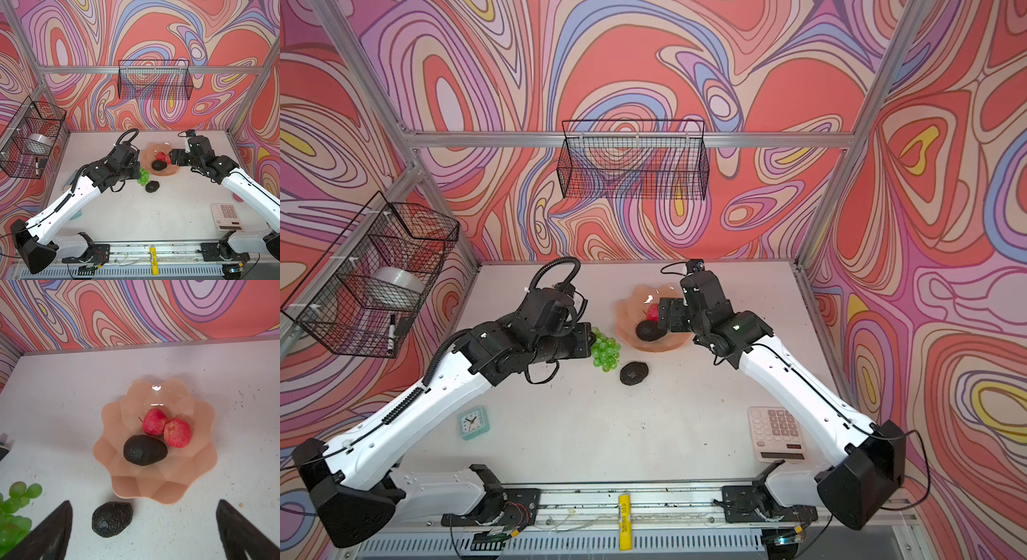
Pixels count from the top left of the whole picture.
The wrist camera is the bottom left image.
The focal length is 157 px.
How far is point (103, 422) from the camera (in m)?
0.363
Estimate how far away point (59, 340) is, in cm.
60.0
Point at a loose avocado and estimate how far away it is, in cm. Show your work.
Location: (112, 518)
Endpoints: (92, 518), (131, 520)
Apparent size = √((131 - 92)² + (520 - 518)²) = 39 px
Actual size ≈ 7.5 cm
Distance = focal length × actual size / apparent size = 157 × 7.5 / 39 = 30.2 cm
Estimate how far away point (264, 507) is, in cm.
28.0
